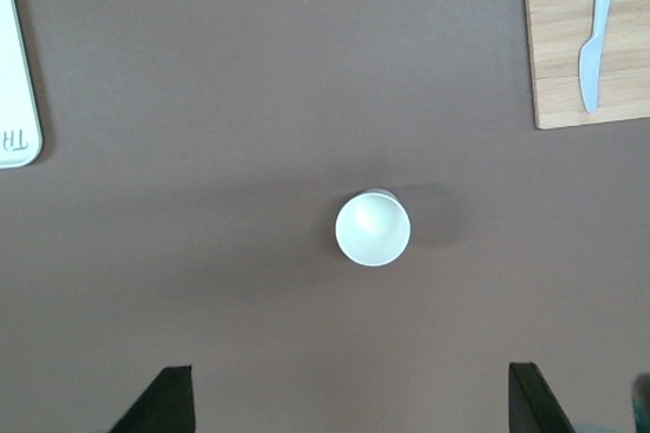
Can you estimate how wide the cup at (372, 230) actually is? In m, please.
0.07 m.
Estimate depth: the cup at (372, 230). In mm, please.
562 mm.
